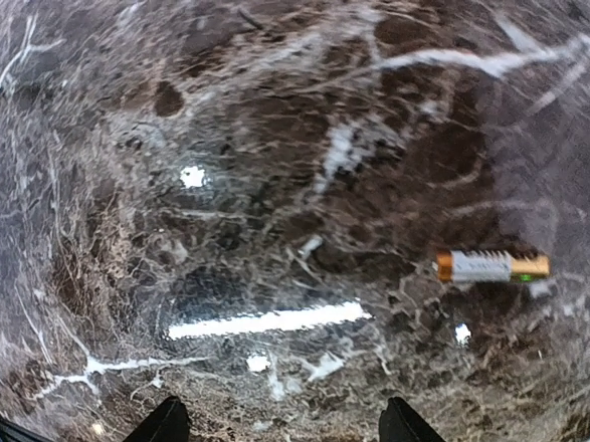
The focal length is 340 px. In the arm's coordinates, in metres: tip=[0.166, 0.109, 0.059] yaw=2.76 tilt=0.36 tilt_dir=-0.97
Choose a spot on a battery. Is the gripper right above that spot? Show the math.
Battery: pixel (459, 266)
Going straight down, the gripper lands at: (321, 336)
Error right in the image ≈ 0.050 m
Error up in the image ≈ 0.038 m
Image right, in the arm's axes = (cos(yaw), sin(yaw)) = (cos(2.76), sin(2.76)) = (-0.928, 0.372)
Image up, in the arm's axes = (-sin(yaw), cos(yaw)) = (-0.372, -0.928)
Move = error right × image right + error up × image up = 0.050 × (-0.928, 0.372) + 0.038 × (-0.372, -0.928) = (-0.061, -0.017) m
New position = tip + move = (0.166, 0.109) + (-0.061, -0.017) = (0.105, 0.092) m
Length of the move = √((-0.061)² + (-0.017)²) = 0.063 m
Lined up (within 0.02 m)? 0.063 ≥ 0.02, so no
